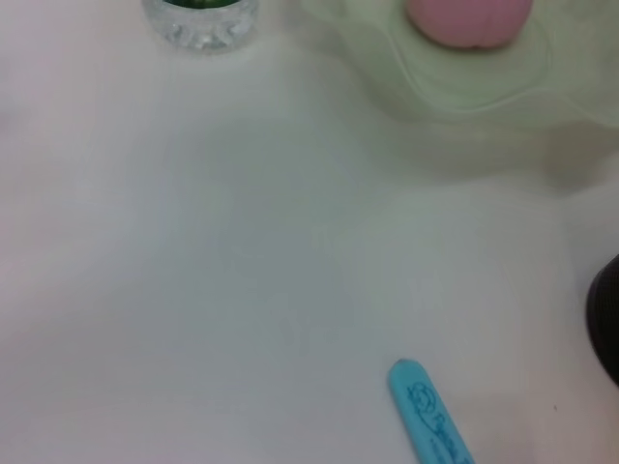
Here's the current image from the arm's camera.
Check whether the spot at [178, 253] lies at a greater depth than the spot at [485, 27]. No
How far is the spot at [113, 298] located from the spot at [483, 447]? 14.6 centimeters
From the camera's point of view, is the spot at [307, 55] more than 20 centimeters away? Yes
What's the depth of the spot at [483, 447] in this frame? 21.0 centimeters
I'm wondering how far the spot at [387, 415] is from the spot at [307, 55]. 18.6 centimeters
If I'm looking through this camera, how far away is the spot at [243, 438]? 20.3 centimeters
